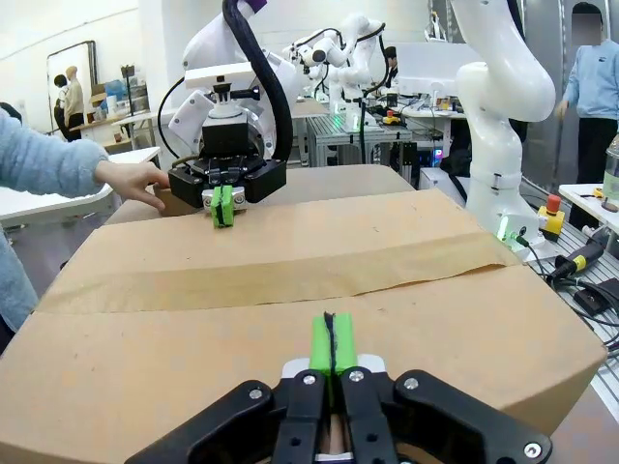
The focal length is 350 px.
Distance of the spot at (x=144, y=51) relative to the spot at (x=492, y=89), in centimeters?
338.1 cm

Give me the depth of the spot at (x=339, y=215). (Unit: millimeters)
306 mm

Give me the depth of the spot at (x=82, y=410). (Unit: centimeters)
12.6 cm

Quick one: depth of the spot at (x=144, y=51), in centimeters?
284.1 cm

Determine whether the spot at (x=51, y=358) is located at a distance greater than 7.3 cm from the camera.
Yes

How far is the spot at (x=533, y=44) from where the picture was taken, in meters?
2.719 m

